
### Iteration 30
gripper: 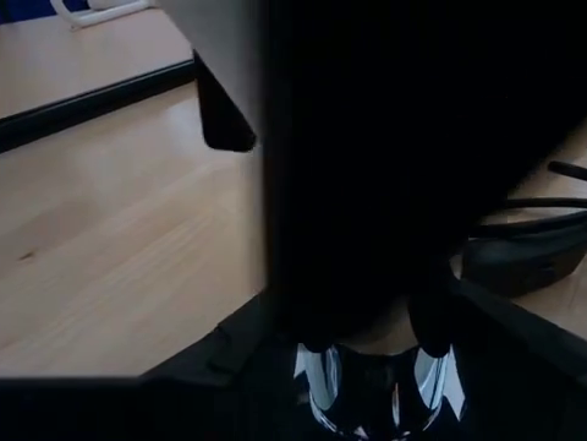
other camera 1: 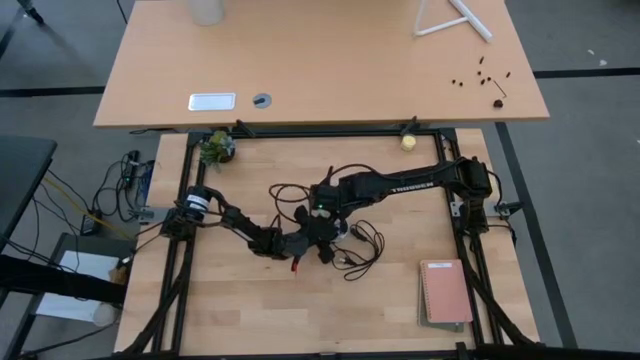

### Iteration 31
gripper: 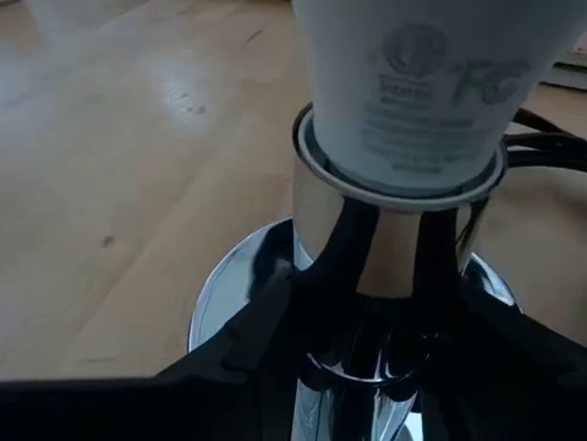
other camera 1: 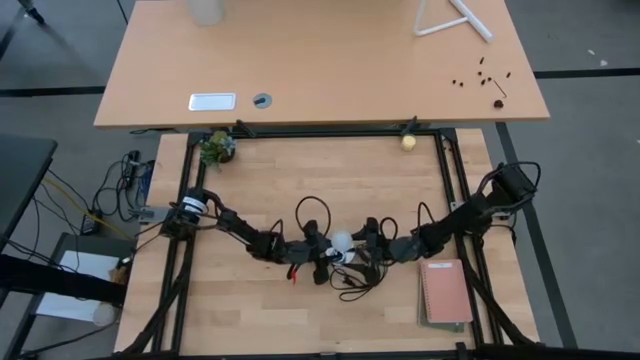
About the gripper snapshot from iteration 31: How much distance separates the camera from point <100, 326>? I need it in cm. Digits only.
12.6

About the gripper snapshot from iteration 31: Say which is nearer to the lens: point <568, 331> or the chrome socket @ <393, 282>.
chrome socket @ <393, 282>

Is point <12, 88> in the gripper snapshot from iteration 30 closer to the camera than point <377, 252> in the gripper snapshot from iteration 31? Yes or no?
no

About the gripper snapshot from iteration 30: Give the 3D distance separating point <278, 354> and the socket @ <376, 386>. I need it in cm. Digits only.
3.4

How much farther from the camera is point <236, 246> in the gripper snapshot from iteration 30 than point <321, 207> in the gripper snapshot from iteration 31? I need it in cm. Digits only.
14.6

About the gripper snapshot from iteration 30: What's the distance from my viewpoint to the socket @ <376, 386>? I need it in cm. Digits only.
9.8

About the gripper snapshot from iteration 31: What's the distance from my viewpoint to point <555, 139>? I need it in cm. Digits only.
17.5

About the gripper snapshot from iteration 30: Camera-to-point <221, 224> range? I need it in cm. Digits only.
23.8

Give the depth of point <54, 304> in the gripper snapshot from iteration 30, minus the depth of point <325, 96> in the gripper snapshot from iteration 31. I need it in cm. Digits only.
13.5

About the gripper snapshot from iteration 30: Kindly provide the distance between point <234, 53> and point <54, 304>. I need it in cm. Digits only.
18.2

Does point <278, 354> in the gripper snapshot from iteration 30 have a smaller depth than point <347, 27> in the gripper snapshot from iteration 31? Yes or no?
no

